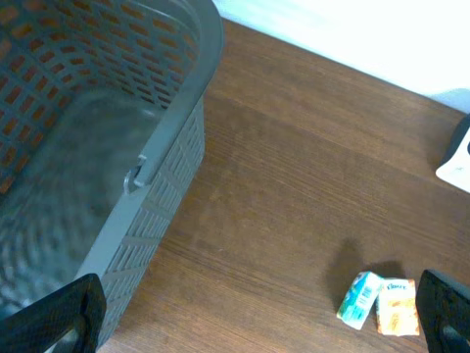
**Along the gripper's pointing direction, how far is the fingertip plane from the yellow packet @ (398, 319)? Tell me briefly.**
Close to 24.6 cm.

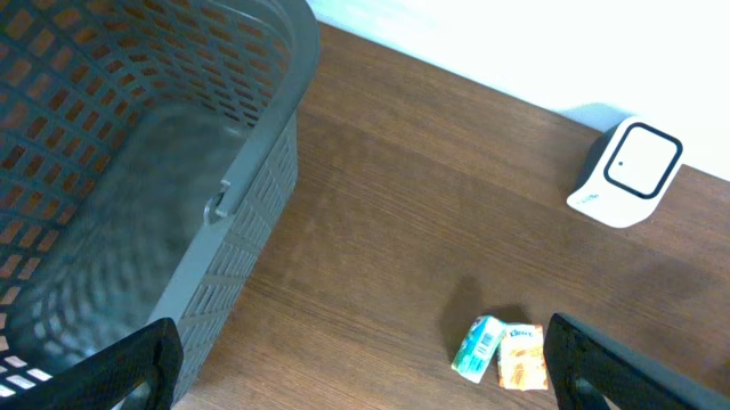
**Along the gripper's pointing direction, how far is the fingertip plane from the yellow packet @ (522, 371)? Tell me briefly.**
Close to 24.5 cm.

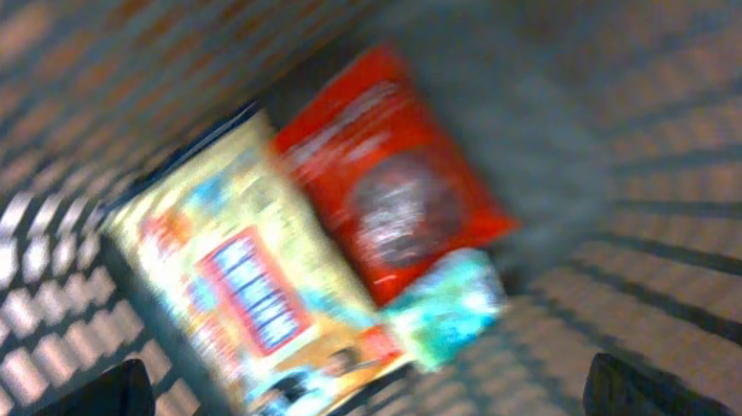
**Along the gripper's pointing direction, how far is the fingertip plane from the red snack bag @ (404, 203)? Tell me briefly.**
Close to 22.7 cm.

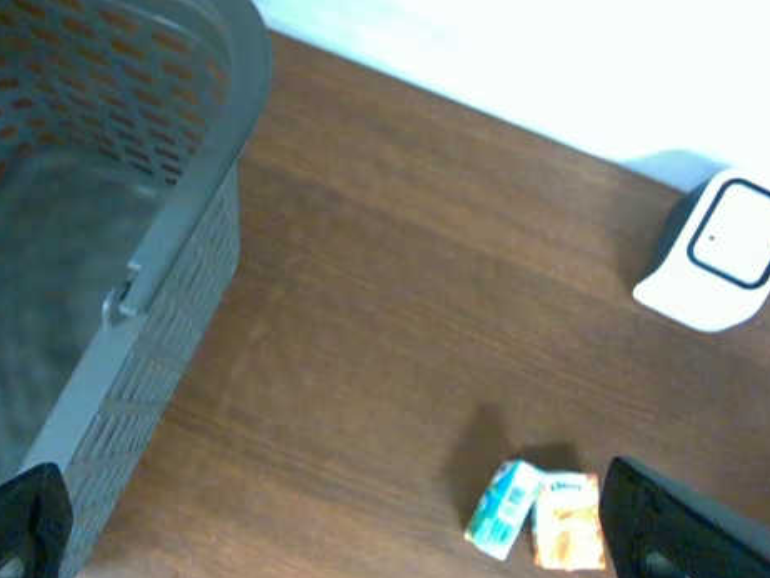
**Along the gripper's pointing direction, how far is the fingertip plane from the yellow packet @ (569, 540)? Tell me briefly.**
Close to 24.6 cm.

